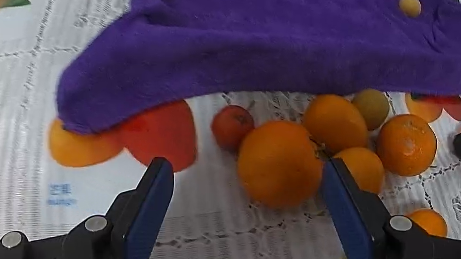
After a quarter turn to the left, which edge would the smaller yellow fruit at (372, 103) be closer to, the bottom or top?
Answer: Top
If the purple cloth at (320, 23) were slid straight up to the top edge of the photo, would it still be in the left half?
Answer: No
